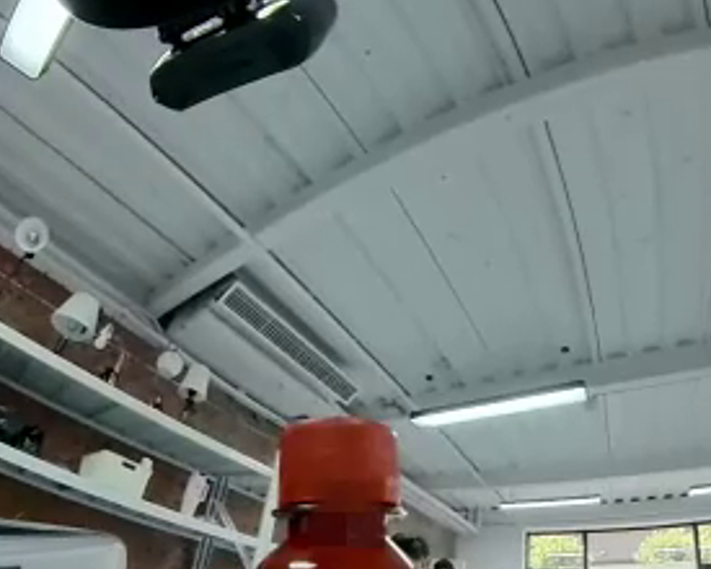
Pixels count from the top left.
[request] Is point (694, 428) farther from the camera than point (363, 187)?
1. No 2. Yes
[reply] 2. Yes
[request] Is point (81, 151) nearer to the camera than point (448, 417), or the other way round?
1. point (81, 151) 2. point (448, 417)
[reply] 1. point (81, 151)
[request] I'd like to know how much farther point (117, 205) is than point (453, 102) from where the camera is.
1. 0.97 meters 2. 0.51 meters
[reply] 2. 0.51 meters
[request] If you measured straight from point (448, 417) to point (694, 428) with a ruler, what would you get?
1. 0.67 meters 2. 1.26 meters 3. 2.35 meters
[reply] 3. 2.35 meters
